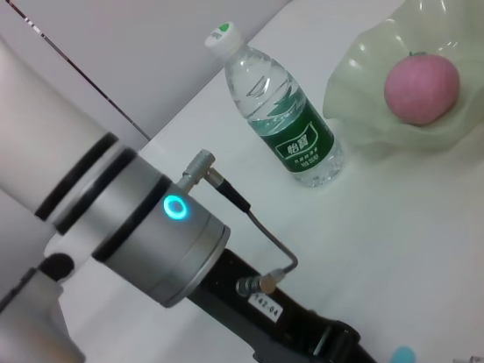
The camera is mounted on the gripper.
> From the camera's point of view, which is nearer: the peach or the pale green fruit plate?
peach
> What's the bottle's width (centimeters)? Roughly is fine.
6
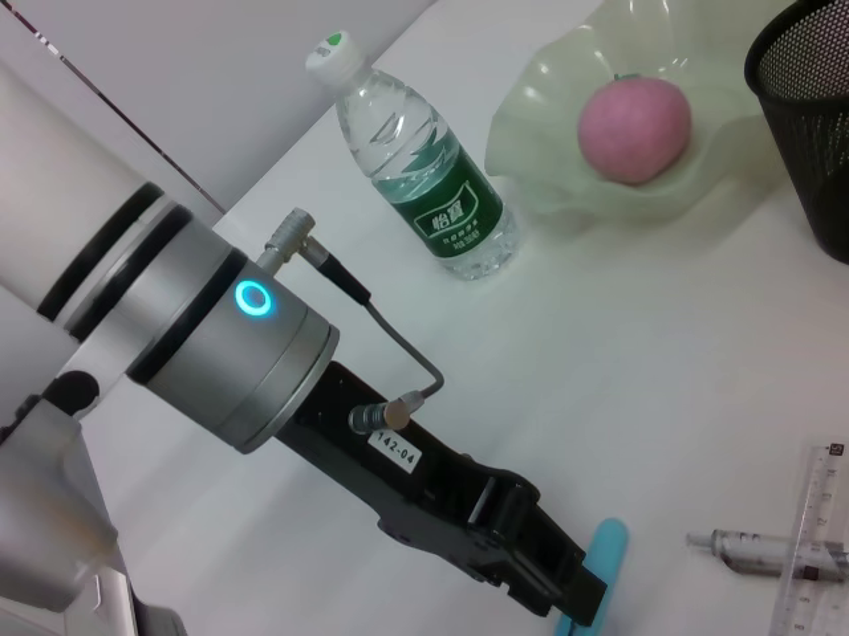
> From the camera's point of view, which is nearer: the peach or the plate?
peach
